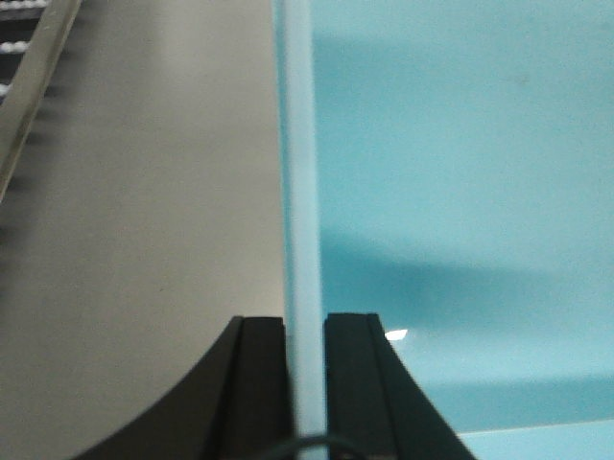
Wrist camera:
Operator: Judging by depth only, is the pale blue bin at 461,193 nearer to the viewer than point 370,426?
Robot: No
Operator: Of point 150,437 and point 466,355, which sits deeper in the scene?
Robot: Point 466,355 is the farther one.
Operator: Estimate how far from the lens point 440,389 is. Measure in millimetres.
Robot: That's 198 millimeters.
